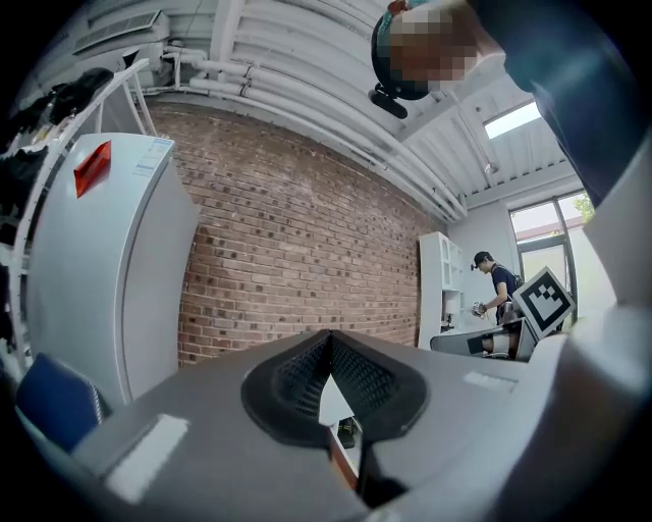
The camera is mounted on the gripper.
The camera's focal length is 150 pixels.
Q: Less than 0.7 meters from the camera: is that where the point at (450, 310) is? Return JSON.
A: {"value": false}
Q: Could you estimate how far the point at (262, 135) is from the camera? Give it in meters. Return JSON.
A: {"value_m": 1.016}
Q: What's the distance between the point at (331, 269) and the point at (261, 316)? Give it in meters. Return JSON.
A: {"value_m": 0.580}
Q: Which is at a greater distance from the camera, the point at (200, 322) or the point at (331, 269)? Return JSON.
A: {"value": "point at (331, 269)"}
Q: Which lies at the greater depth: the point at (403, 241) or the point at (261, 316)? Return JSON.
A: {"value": "point at (403, 241)"}
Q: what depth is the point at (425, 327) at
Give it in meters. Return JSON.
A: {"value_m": 1.442}
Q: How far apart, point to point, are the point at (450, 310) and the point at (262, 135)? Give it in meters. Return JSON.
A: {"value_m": 2.803}
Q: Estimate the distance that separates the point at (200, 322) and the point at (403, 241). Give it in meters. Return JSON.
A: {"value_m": 1.931}
